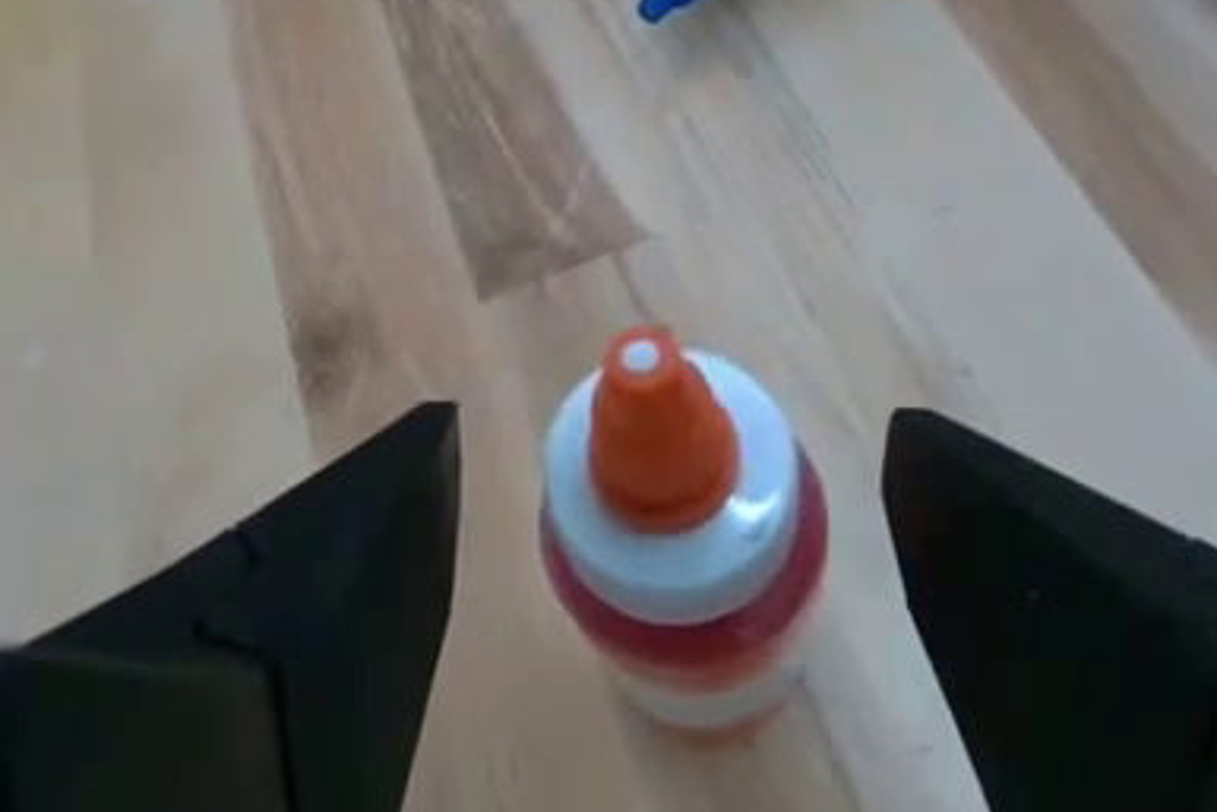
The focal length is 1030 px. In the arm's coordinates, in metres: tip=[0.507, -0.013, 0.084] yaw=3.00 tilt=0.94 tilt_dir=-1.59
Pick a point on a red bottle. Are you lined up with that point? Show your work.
Red bottle: pixel (674, 526)
Where the gripper would land if it went straight down: (682, 448)
Offset right in the image ~ -0.001 m
Offset up in the image ~ -0.010 m
Image right, in the arm's axes = (cos(yaw), sin(yaw)) = (cos(3.00), sin(3.00)) = (-0.990, 0.141)
Image up, in the arm's axes = (-sin(yaw), cos(yaw)) = (-0.141, -0.990)
Move = offset right * image right + offset up * image up = -0.001 * (-0.990, 0.141) + (-0.010) * (-0.141, -0.990) = (0.002, 0.010) m
Target = tip + move = (0.507, -0.013) + (0.002, 0.010) = (0.509, -0.003) m
Distance to move = sqrt(0.002**2 + 0.010**2) = 0.010 m
Lined up (within 0.02 m)? 0.010 < 0.02, so yes
